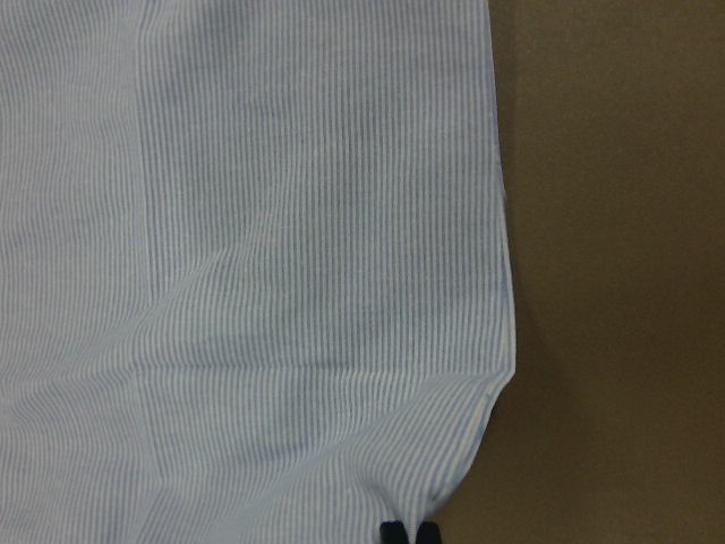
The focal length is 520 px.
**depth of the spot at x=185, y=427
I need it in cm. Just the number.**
22.7

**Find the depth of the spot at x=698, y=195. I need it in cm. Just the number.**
19.5

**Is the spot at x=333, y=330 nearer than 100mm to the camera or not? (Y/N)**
N

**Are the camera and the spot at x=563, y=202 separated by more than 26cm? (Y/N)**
N

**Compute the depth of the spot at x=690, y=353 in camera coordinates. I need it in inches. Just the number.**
7.7

